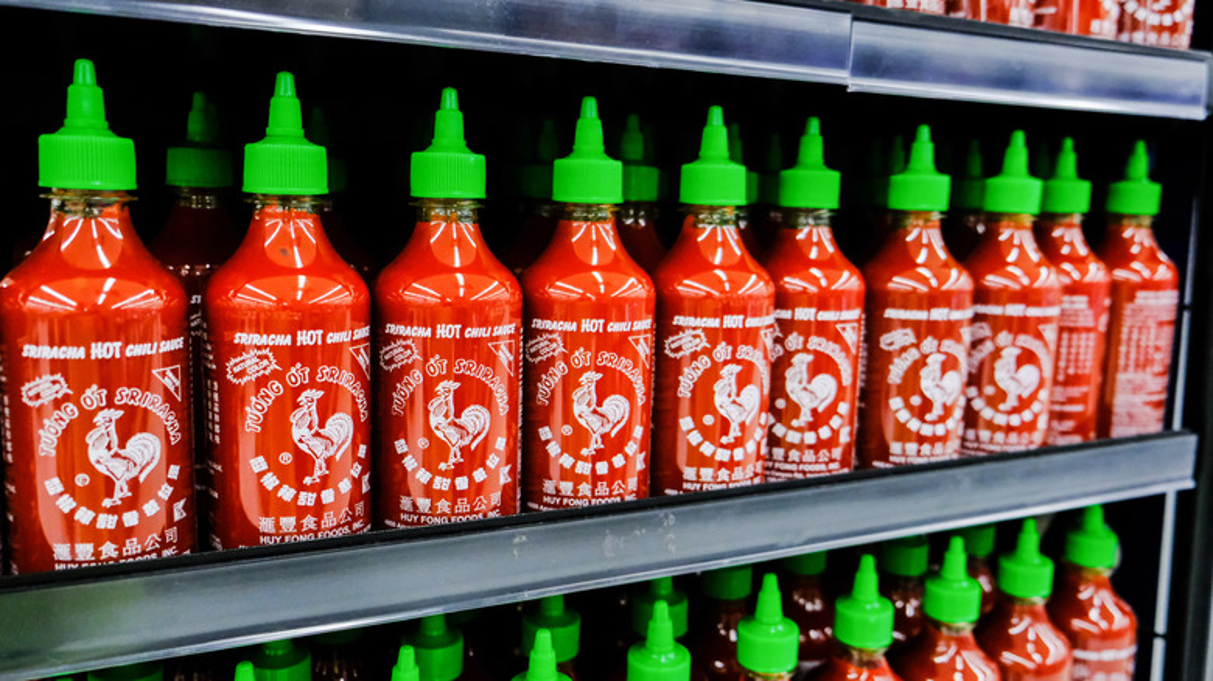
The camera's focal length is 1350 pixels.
Any idea how wide the sriracha bottle located at (290, 356) is? Measure in inches. Just the number. Answer: 2.6
The green plastic cap located at (86, 143) width? Measure in inches. Just the number. Answer: 1.5
Next: overall length of the sriracha bottle located at (290, 356). Measure in inches. Just the number. Answer: 7.6
